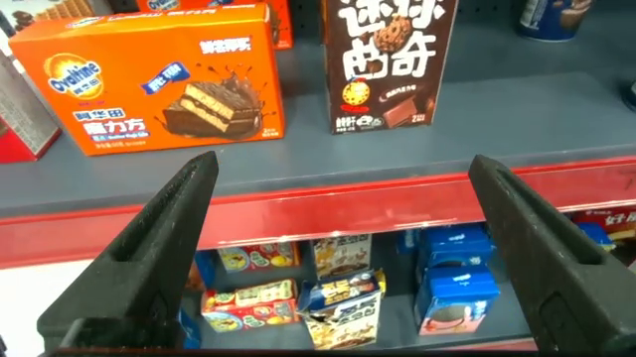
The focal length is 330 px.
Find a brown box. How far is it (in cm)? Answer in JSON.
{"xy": [388, 38], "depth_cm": 23.2}
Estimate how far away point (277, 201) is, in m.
0.248
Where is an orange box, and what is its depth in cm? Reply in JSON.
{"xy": [155, 80], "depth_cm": 24.4}
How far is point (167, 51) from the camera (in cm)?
22.8
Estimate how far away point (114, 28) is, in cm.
22.0
